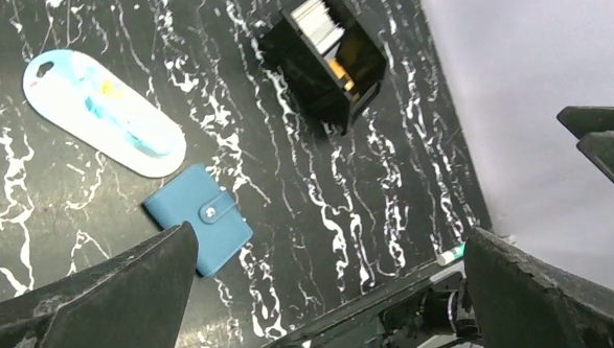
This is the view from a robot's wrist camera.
Comparing point (572, 261) with point (40, 281), the object at greater depth is point (572, 261).
In this image, the depth of point (373, 287) is roughly 25.0 inches.
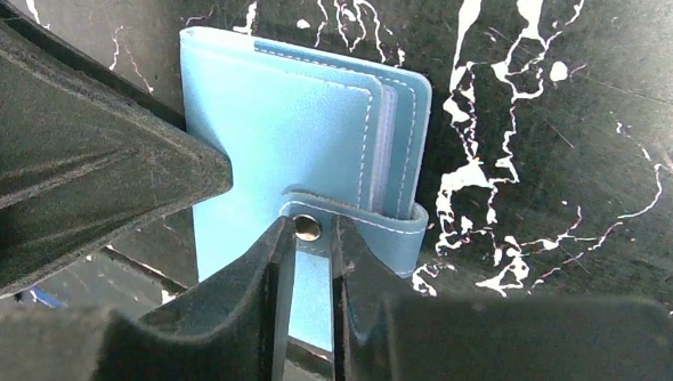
Comparing point (500, 94) with point (42, 339), the object at greater depth is point (500, 94).
In this image, the depth of point (403, 51) is roughly 5.4 inches.
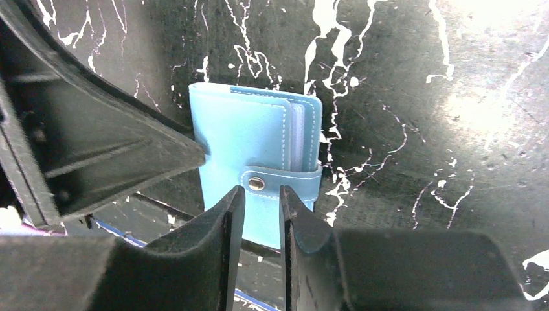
Comparing point (503, 202) with point (199, 271), the object at greater depth is point (503, 202).
In this image, the depth of point (11, 166) is roughly 4.3 inches.
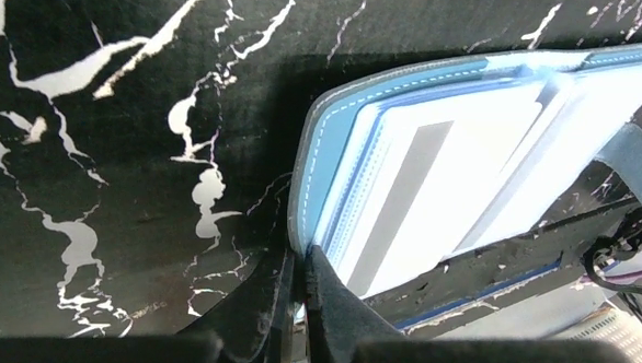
Comparing point (138, 268) with point (611, 103), the object at greater depth is point (611, 103).
In this image, the depth of point (435, 45) is roughly 4.7 inches.
